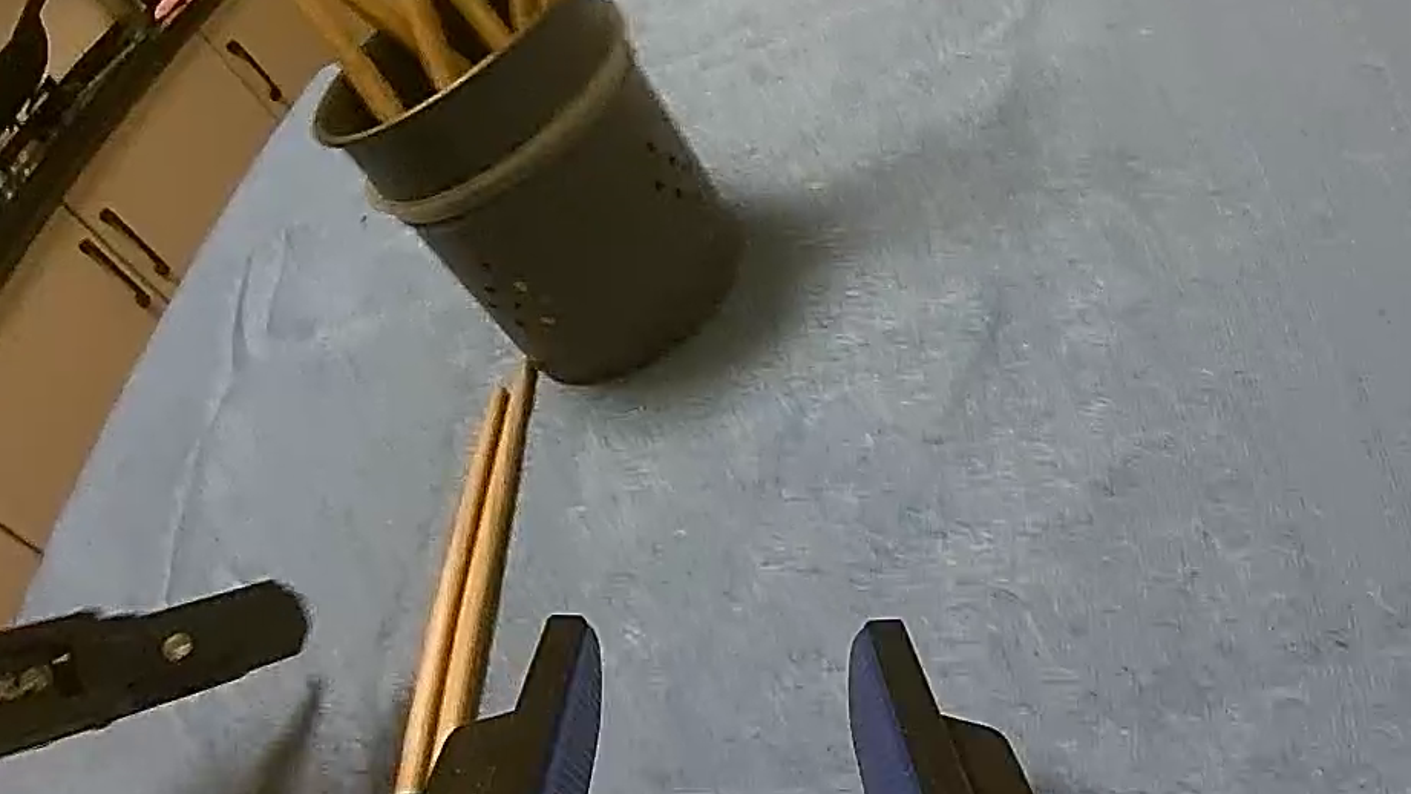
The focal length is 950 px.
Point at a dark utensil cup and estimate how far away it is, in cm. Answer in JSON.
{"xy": [544, 173], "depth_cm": 21.1}
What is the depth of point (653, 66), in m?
0.37
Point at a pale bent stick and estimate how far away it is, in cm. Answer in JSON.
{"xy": [492, 423], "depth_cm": 27.2}
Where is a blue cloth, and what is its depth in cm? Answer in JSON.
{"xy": [1344, 388], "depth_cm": 16.0}
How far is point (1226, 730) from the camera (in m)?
0.14
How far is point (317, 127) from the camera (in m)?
0.22
